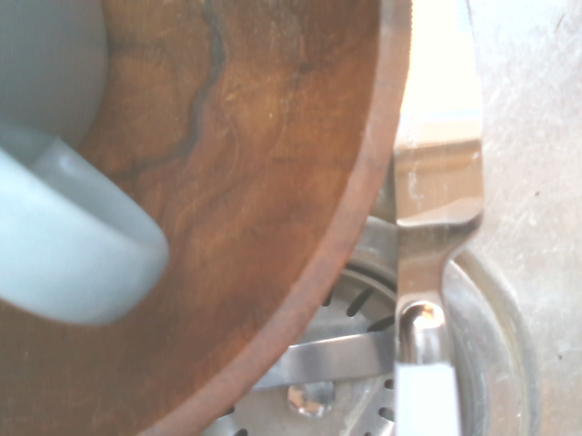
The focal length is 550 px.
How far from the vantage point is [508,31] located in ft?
0.45

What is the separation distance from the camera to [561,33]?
0.14 m

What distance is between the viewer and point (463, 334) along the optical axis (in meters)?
0.14

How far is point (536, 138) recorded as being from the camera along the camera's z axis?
0.450 ft

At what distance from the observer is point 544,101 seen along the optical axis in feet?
0.45

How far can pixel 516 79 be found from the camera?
13.6 centimetres

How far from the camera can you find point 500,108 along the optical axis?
0.14 meters
